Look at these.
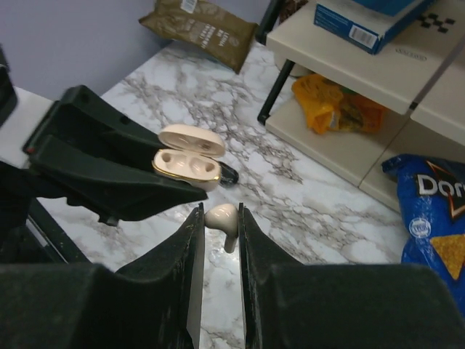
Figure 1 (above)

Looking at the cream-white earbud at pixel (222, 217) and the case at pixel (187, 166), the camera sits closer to the cream-white earbud.
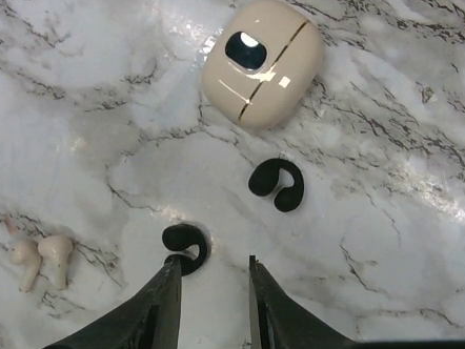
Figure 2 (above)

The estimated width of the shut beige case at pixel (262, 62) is 4.4 cm.
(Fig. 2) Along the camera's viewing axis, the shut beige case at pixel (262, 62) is 17.4 cm out.
